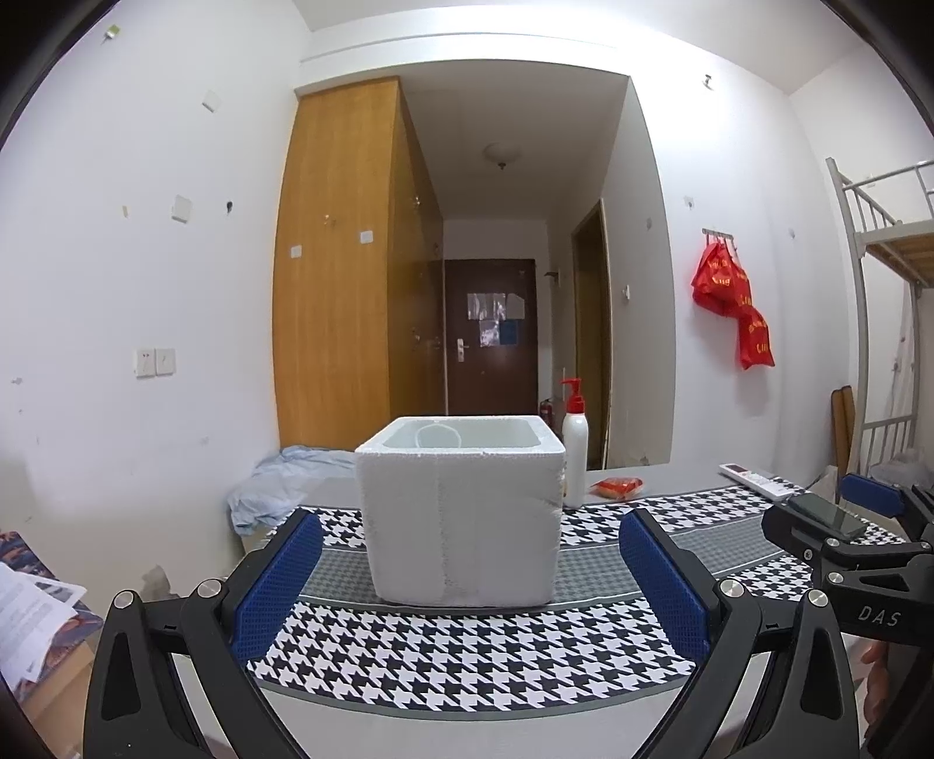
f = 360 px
### State whether the white foam box at (459, 496) lies to the right or left of the light-blue cloth at (283, 480) as seen in the image.
right

### Is a finger opening of 0.094 m too small for the white foam box at (459, 496)? Reply YES or NO.
YES

### The light-blue cloth at (283, 480) stays put while the white foam box at (459, 496) is moved to it. Is that move closer to the camera or farther from the camera?
farther

